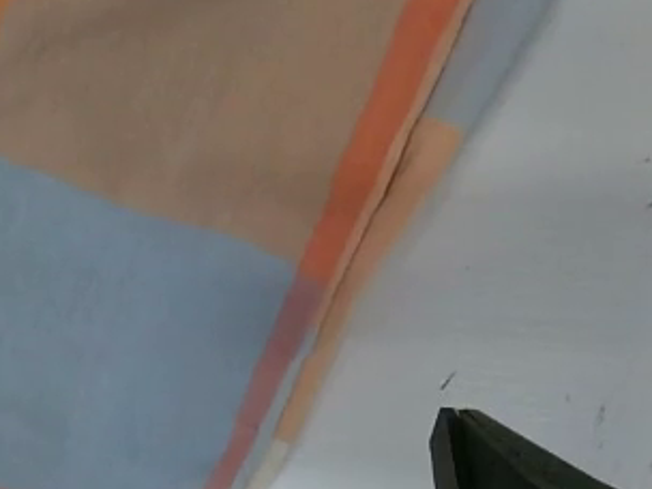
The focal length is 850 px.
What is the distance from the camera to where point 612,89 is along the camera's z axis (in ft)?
0.80

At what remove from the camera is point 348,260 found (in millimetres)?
239

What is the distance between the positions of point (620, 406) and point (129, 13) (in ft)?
0.59

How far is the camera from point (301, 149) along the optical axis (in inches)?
9.27

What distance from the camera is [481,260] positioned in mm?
249

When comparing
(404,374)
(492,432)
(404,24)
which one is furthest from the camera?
(404,374)

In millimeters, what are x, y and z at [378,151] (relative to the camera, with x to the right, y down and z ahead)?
(14, -25, 235)

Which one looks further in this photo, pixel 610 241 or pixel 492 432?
pixel 610 241

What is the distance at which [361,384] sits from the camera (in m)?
0.25

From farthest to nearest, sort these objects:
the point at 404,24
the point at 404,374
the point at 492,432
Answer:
the point at 404,374 → the point at 404,24 → the point at 492,432

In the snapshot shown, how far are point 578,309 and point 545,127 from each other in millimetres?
53

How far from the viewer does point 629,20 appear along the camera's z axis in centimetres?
24.2

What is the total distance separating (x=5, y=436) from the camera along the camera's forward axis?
0.25 m

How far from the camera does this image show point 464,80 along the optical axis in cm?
23.3

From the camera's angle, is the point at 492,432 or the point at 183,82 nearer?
the point at 492,432

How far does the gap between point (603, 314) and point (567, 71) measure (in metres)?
0.07

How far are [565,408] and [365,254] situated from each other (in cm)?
7.7

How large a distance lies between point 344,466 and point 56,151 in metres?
0.13

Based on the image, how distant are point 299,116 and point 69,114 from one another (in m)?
0.06

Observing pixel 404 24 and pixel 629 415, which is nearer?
pixel 404 24

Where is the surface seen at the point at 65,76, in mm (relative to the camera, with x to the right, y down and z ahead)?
(-72, -47, 232)

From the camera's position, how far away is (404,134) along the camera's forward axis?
0.23 meters

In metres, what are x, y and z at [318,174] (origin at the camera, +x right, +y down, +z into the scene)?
(-0.003, -0.019, 0.236)
